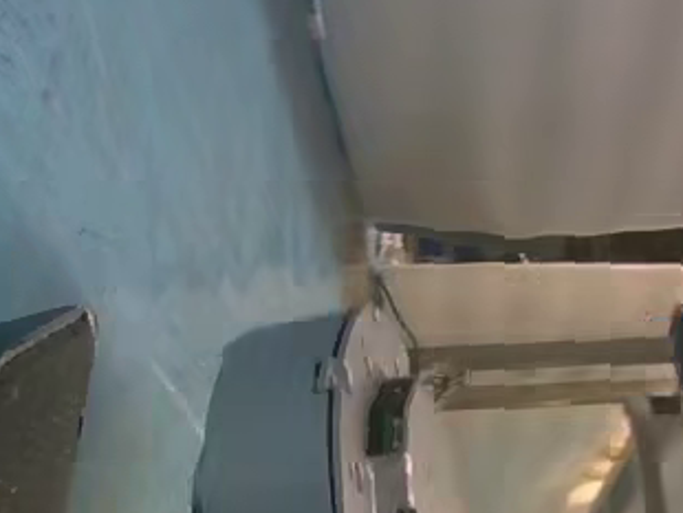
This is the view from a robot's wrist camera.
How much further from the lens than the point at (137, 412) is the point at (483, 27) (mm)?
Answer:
506 millimeters
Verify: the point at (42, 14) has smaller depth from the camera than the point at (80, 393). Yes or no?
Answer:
no
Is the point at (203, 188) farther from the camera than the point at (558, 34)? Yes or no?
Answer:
no
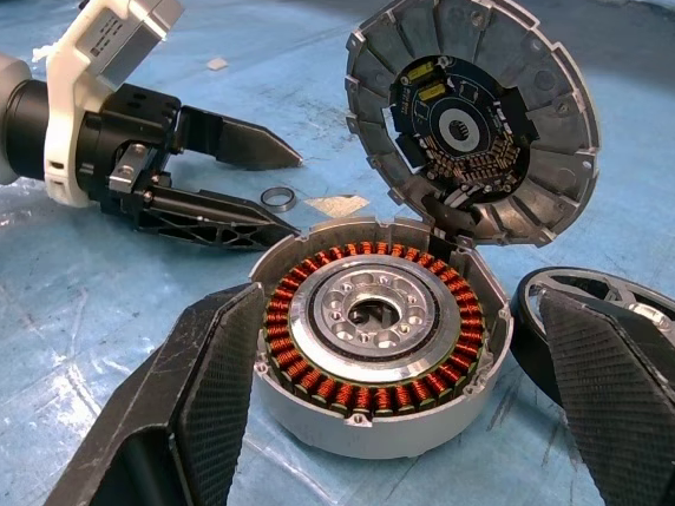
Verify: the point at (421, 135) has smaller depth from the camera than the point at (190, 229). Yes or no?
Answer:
yes
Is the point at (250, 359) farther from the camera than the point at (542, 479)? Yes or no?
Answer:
no
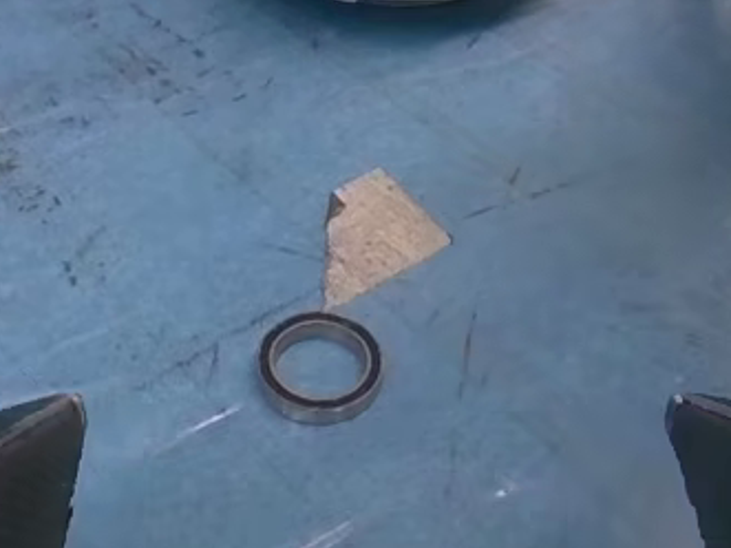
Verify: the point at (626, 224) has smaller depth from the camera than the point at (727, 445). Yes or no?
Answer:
no
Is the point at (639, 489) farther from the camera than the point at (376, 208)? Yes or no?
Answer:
no
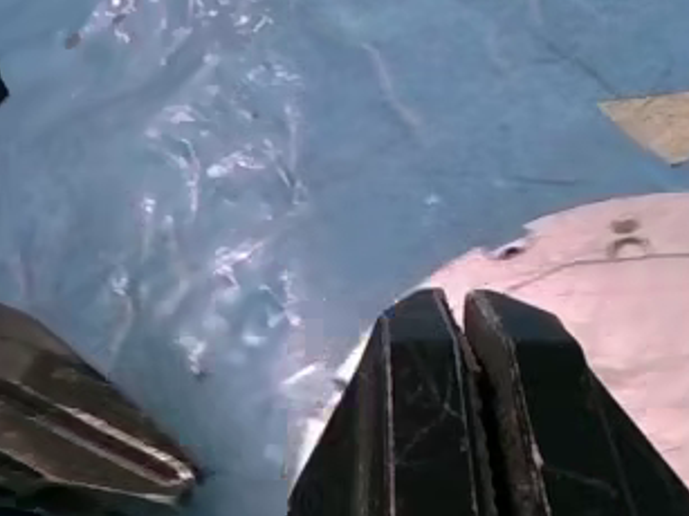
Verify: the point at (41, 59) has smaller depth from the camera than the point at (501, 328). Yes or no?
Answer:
no
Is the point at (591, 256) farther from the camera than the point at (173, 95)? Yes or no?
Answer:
no
